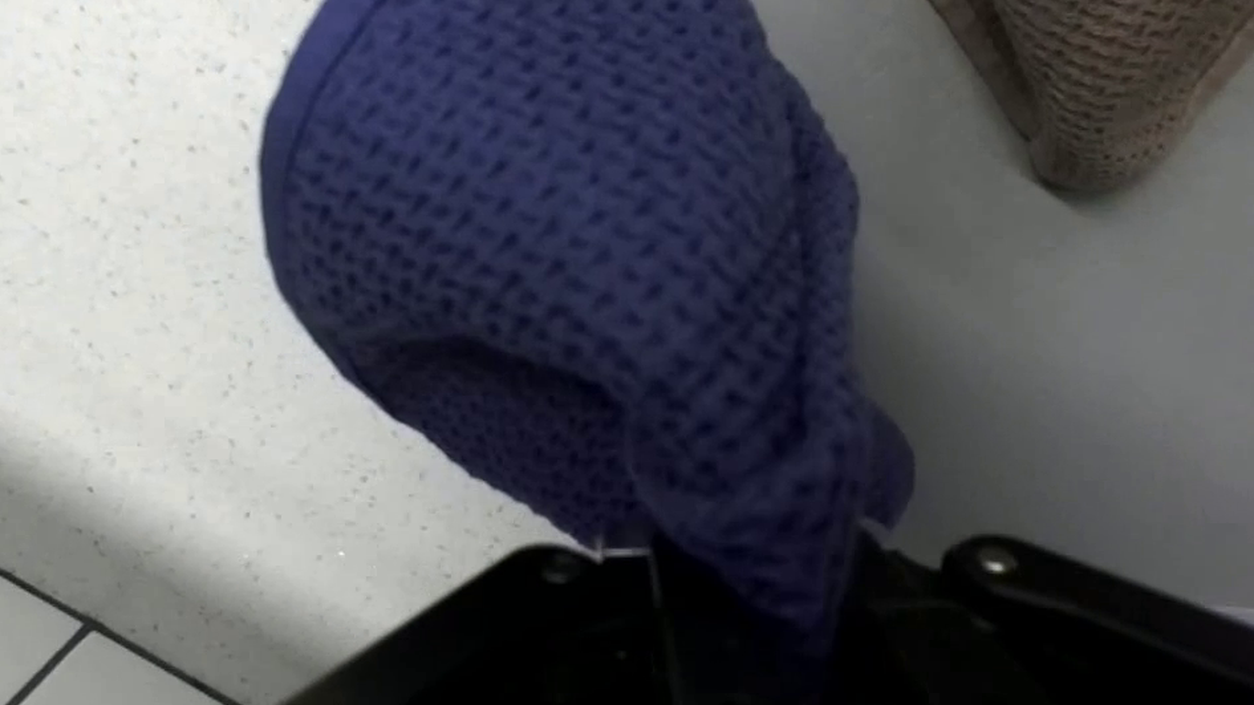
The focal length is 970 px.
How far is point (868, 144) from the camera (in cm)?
29.9
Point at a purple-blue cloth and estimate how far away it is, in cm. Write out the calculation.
Pixel: (539, 154)
Opposite edges: (311, 24), (854, 364)
Size in the image = √((854 − 311)² + (364 − 24)²) = 641 px
Real size ≈ 7.9 cm
Depth = focal length × real size ÷ size in the image = 970 × 7.9 ÷ 641 = 12.0 cm
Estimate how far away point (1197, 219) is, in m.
0.290
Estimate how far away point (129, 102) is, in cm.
34.2
